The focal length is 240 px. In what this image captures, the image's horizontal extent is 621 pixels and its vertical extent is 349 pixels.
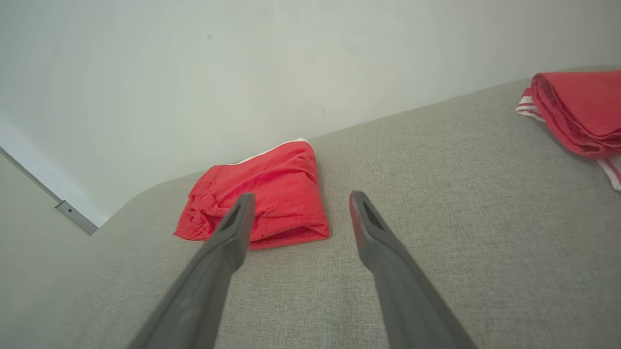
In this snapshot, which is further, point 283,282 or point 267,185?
point 267,185

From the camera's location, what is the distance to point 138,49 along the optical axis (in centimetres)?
58.2

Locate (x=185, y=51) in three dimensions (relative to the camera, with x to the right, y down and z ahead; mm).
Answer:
(-309, -345, 563)

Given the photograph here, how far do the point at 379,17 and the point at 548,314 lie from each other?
0.525 metres

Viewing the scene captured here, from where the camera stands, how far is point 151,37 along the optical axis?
55.6cm

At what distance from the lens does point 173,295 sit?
0.060 m

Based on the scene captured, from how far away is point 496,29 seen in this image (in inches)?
16.76

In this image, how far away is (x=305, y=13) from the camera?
473mm

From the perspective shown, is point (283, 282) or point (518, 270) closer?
point (518, 270)

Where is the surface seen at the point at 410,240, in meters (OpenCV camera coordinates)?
(0.084, 0.041, 0.200)

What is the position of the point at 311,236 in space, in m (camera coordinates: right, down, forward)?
(0.000, 0.044, 0.236)

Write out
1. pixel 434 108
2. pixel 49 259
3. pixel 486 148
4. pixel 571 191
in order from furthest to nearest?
1. pixel 49 259
2. pixel 434 108
3. pixel 486 148
4. pixel 571 191

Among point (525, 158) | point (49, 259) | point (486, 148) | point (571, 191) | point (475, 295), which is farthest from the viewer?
point (49, 259)

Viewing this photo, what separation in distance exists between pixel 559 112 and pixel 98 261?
0.691m

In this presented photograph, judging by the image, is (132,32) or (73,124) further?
(73,124)

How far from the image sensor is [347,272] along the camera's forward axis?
0.200 m

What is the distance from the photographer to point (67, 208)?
1090mm

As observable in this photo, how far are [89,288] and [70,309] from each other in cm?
3.6

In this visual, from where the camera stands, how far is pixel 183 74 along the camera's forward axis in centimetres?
60.0

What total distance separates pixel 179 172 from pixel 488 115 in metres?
0.858

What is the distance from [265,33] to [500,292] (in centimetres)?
59.1

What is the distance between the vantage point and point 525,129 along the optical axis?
24.9 cm

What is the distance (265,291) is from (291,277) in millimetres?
28
